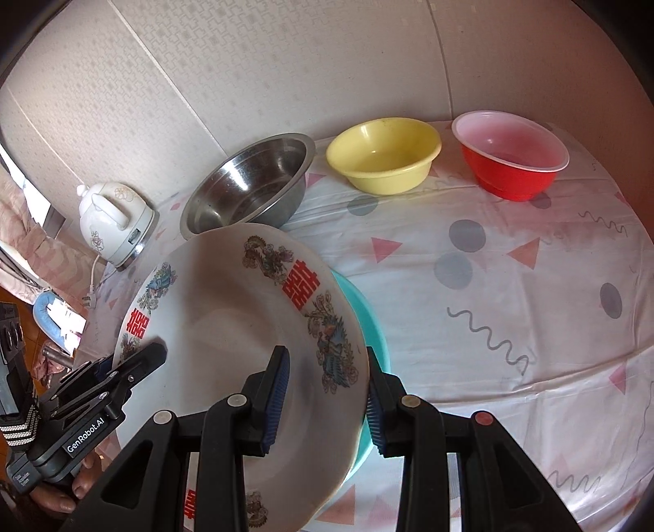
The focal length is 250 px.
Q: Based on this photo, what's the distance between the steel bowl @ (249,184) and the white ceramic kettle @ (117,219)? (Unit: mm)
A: 248
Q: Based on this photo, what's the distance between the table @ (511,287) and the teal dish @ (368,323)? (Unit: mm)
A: 109
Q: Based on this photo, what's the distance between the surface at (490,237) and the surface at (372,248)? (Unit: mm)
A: 99
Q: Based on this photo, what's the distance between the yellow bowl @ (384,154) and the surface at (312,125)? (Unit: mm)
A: 161
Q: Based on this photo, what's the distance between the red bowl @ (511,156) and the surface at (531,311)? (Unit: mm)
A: 177
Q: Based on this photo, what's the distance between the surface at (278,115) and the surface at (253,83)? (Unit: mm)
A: 70
